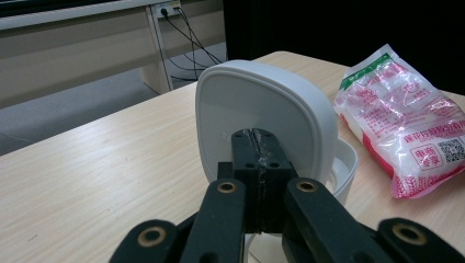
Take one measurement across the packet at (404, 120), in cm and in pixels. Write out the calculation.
True size ≈ 12.0 cm
Opposite edges: (365, 146), (444, 94)
Apparent size = √((444 - 365)² + (146 - 94)²) = 95 px
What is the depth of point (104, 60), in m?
1.43
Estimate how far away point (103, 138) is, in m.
0.38
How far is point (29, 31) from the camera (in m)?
1.16
